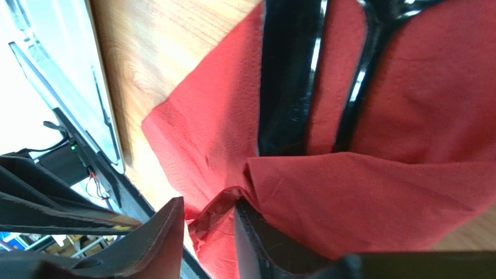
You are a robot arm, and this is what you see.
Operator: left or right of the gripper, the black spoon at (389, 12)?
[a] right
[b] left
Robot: a
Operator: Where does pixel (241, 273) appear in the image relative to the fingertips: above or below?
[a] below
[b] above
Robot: a
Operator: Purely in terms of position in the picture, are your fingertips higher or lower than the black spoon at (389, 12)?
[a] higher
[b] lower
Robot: b
